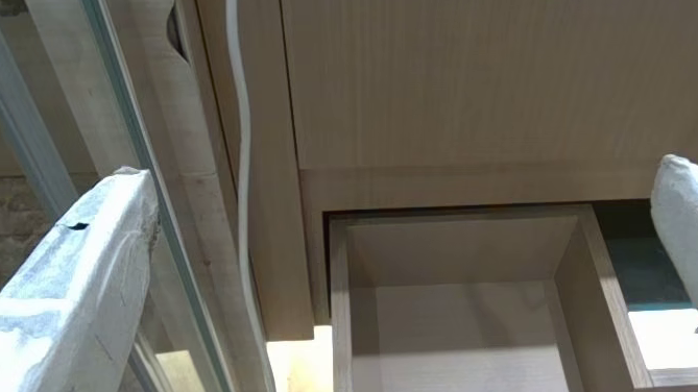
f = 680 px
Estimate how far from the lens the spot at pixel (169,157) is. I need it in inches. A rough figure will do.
approx. 21 in
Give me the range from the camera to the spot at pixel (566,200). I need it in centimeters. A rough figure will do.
approx. 68 cm
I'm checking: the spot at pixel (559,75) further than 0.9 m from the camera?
no
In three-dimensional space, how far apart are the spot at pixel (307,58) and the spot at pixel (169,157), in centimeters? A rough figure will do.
approx. 13 cm
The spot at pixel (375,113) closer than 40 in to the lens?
yes
